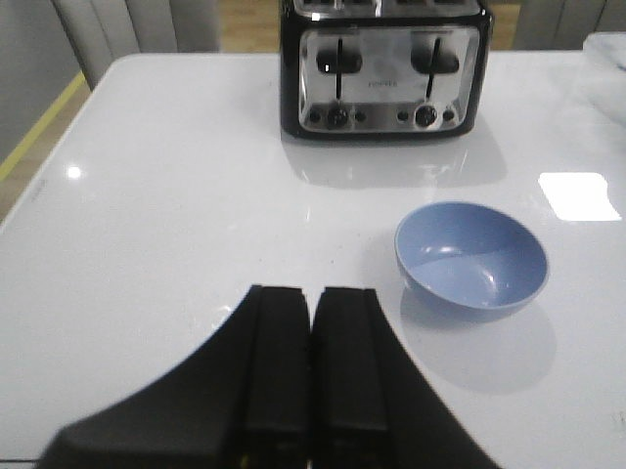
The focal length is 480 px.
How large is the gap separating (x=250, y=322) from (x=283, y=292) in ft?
0.05

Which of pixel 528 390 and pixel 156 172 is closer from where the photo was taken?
pixel 528 390

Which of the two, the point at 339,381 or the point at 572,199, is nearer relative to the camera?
the point at 339,381

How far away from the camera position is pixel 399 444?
69 mm

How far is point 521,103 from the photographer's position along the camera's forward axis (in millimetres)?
736

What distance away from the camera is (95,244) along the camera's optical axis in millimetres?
516

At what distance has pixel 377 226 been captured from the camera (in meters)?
0.54

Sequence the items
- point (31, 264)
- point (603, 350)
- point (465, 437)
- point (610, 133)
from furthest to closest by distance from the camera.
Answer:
point (610, 133), point (31, 264), point (603, 350), point (465, 437)

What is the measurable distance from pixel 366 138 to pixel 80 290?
0.39 m

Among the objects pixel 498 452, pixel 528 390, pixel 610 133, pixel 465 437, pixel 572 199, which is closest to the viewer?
pixel 465 437

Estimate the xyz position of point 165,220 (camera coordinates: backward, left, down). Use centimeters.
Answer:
(-54.5, 16.8, 0.9)

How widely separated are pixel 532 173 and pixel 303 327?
0.58 meters

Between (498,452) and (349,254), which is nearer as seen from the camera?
(498,452)

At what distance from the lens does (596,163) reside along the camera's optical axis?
0.62 m

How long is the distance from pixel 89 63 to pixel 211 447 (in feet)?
5.08

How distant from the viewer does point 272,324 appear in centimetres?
9.8

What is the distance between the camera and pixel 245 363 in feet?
0.27

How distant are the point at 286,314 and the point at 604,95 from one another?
2.525 ft

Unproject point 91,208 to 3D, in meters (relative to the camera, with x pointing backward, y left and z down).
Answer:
(-0.558, 0.257, -0.005)

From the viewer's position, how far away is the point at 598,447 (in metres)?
0.36

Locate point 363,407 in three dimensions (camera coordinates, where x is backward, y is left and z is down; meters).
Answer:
(-0.075, -0.008, 0.031)

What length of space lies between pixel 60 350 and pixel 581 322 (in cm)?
46.6

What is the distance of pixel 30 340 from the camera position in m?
0.43
